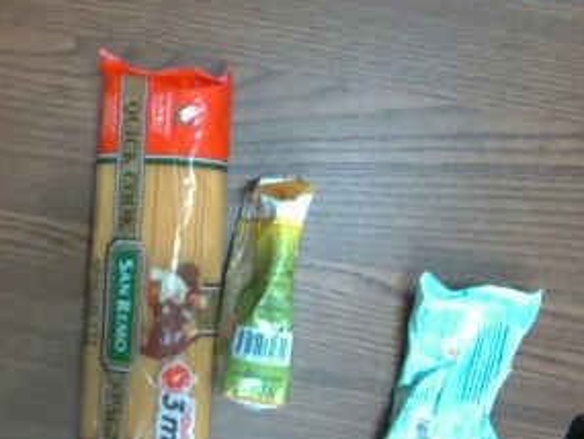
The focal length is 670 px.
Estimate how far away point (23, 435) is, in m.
0.435
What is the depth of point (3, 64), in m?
0.446
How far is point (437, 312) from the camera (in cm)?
42.0
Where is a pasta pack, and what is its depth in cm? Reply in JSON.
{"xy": [150, 329], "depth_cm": 40.2}
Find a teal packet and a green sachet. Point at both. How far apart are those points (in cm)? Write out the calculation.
Teal packet: pixel (464, 374), depth ≈ 42.1 cm
Green sachet: pixel (265, 292), depth ≈ 38.8 cm
Difference in the image plane ≈ 14.1 cm
Depth difference = 42.1 - 38.8 = 3.3 cm
Straight-line distance = √(difference in the image plane² + depth difference²) = √(14.1² + 3.3²) = 14.5 cm
